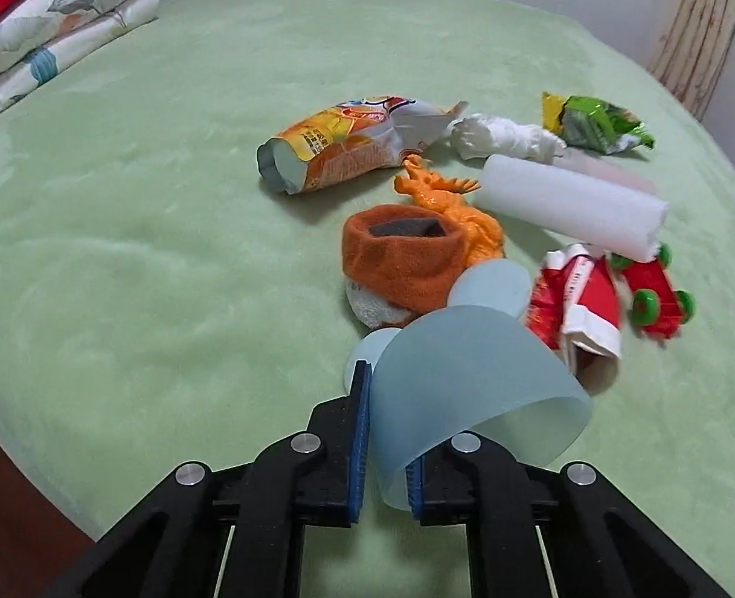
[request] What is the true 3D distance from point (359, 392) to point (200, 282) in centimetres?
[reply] about 11.3cm
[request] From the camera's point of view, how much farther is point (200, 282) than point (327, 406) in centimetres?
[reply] about 7.6cm
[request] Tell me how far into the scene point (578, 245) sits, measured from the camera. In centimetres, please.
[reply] about 16.2cm
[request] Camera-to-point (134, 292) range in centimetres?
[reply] about 17.1cm
